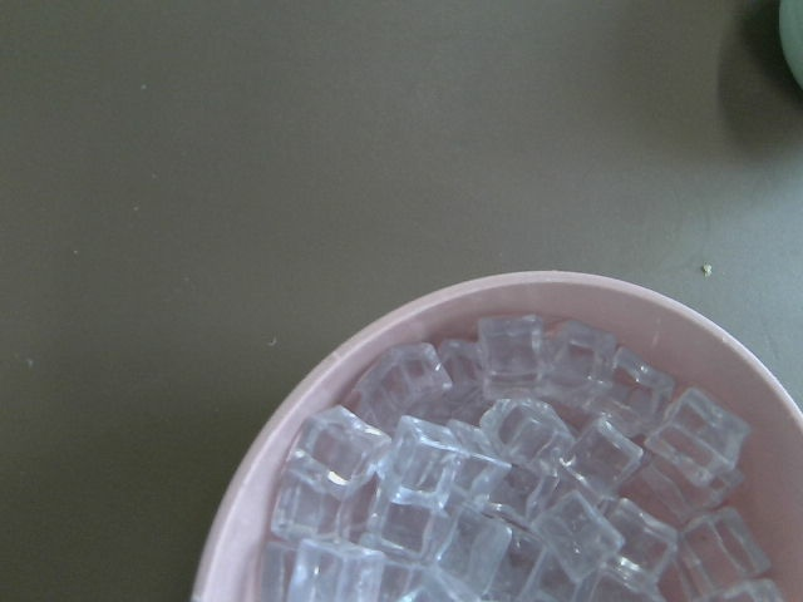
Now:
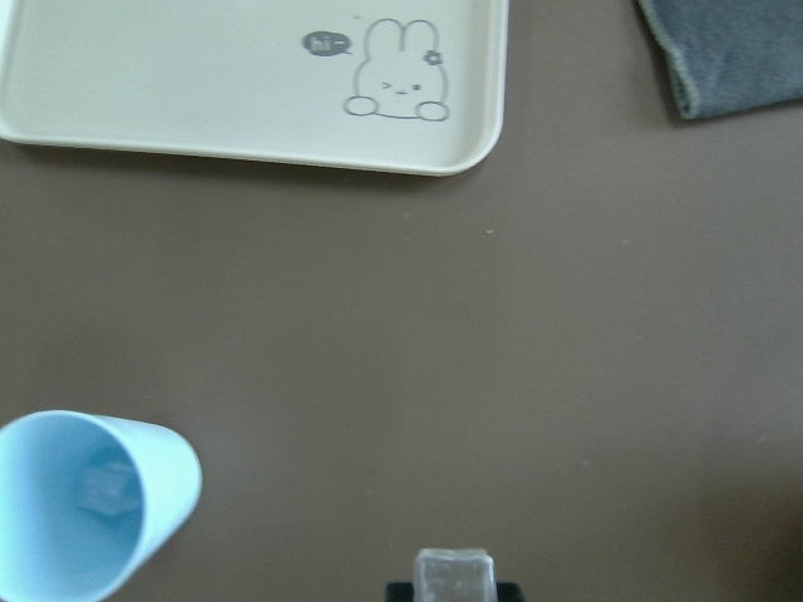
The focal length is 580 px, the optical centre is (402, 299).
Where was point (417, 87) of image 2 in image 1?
out of view
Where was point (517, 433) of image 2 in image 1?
out of view
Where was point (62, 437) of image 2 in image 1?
out of view
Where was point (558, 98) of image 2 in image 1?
out of view
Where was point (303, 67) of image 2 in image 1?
out of view
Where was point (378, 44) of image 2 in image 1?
out of view
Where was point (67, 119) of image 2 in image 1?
out of view
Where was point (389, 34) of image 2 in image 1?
out of view
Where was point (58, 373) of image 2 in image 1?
out of view
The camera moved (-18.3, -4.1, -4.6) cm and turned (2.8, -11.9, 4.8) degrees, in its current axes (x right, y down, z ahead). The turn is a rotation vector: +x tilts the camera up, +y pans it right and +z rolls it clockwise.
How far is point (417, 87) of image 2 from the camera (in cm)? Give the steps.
In image 1: out of view, so can't triangulate
Depth by eye ~ 33.6 cm
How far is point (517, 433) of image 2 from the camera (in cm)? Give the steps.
In image 1: out of view, so can't triangulate
Depth by eye ~ 30.4 cm
